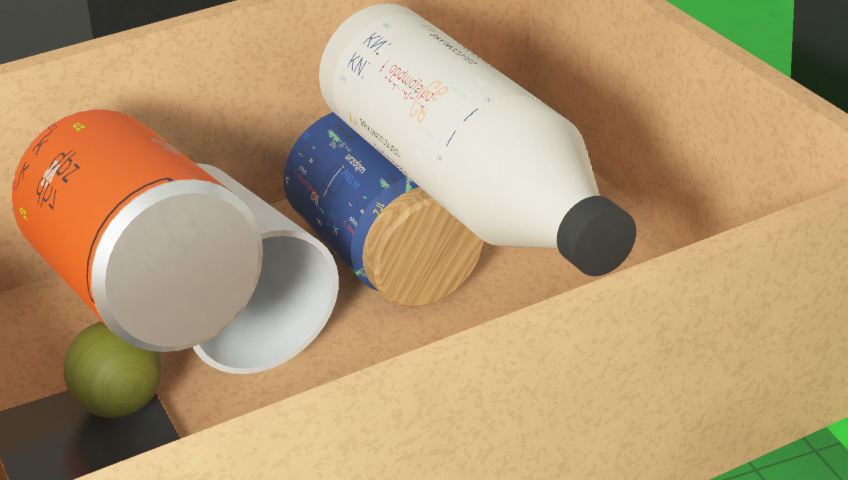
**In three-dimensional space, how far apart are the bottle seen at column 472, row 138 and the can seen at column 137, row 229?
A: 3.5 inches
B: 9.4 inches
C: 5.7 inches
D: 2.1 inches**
C

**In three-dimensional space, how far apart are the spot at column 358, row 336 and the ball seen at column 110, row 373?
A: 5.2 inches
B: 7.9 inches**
A

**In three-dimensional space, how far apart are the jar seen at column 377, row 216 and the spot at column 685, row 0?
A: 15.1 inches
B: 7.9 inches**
A

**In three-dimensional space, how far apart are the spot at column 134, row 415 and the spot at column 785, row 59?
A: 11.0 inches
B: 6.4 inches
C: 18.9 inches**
C

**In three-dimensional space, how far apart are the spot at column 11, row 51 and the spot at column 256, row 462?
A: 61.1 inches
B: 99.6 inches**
B

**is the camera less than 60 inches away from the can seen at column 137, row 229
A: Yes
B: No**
A

